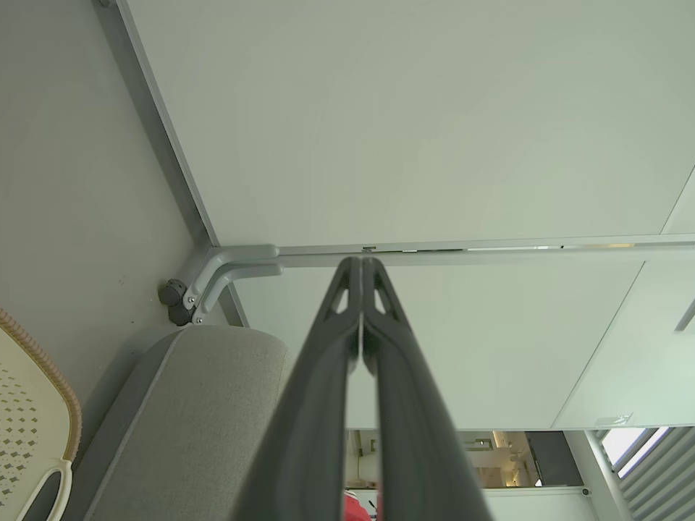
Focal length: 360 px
**Question:** Is point (414, 73) farther from the camera than point (630, 419)? (Y/N)
**Answer:** N

**Question:** Need to know if point (508, 369) is further from the camera than point (232, 387). (Y/N)
**Answer:** Y

**Question:** At what distance from the camera does point (302, 161) appear? Reply in plain English.
**Answer:** In this image, the depth of point (302, 161) is roughly 78.6 cm.

**Question:** What distance is point (326, 43) from the camera at? Reply in plain English.
**Answer:** The camera sees point (326, 43) at a depth of 62.8 cm.

**Question:** i need the depth for point (442, 155)
Reply in plain English.
**Answer:** From where the picture was taken, point (442, 155) is about 75.7 cm away.

